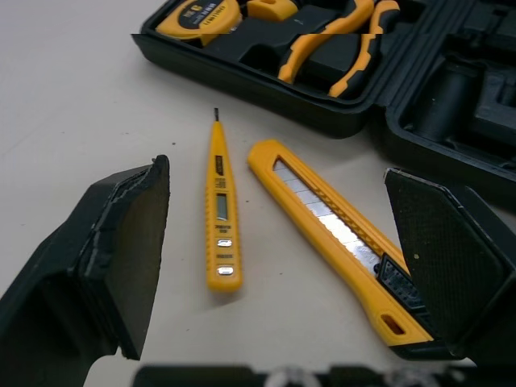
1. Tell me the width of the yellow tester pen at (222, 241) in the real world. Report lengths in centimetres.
1.8 cm
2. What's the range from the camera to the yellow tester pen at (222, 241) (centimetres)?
17.5 cm
